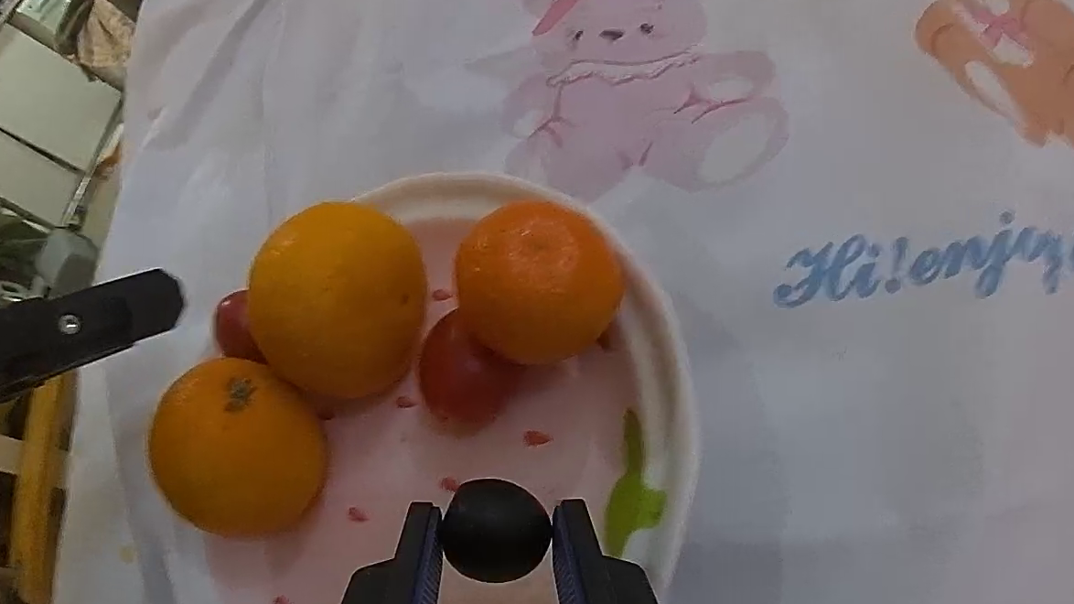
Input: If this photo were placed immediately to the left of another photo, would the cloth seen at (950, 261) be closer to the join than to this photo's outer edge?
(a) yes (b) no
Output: (a) yes
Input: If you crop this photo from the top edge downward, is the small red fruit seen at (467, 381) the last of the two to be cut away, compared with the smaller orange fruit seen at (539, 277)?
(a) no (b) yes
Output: (b) yes
